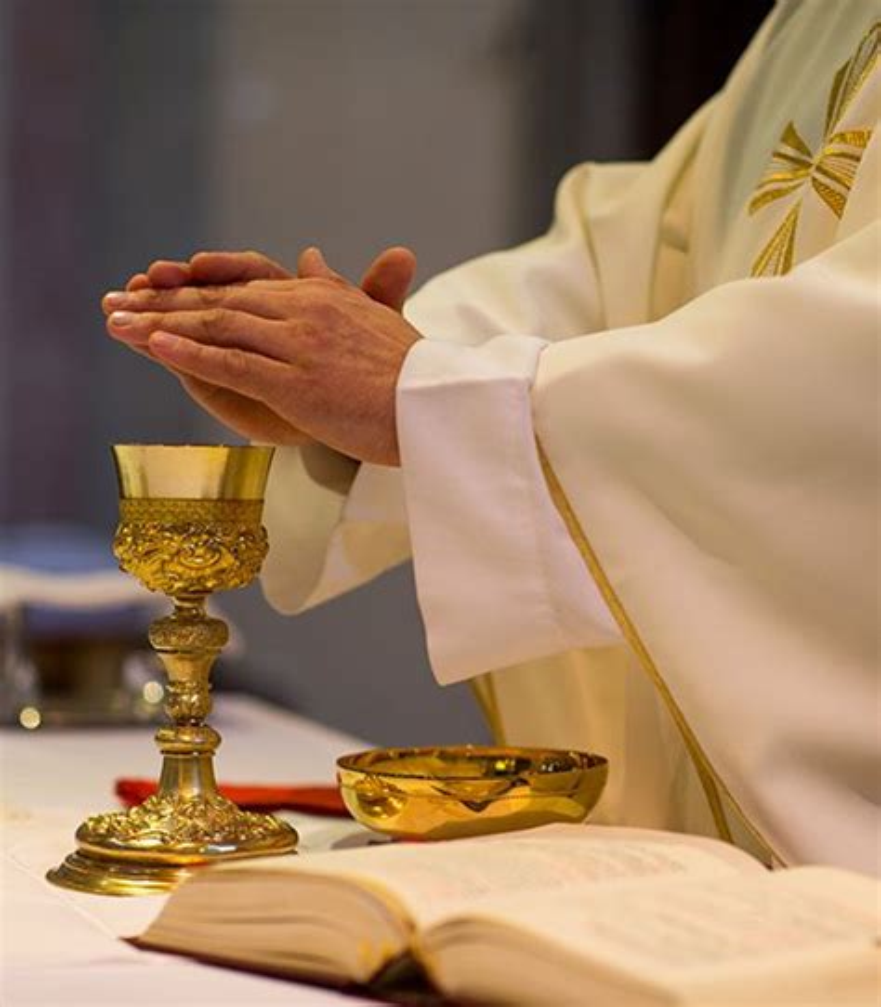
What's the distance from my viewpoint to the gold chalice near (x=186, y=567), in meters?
1.751 m, roughly.
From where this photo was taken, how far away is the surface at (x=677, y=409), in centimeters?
168.6 cm from the camera.
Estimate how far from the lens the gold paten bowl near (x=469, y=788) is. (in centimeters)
Estimated at 175.6 cm.
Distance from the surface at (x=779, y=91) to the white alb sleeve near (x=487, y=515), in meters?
0.521 m
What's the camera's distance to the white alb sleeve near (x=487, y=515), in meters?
That's 1.743 m.
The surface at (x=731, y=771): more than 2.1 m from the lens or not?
no
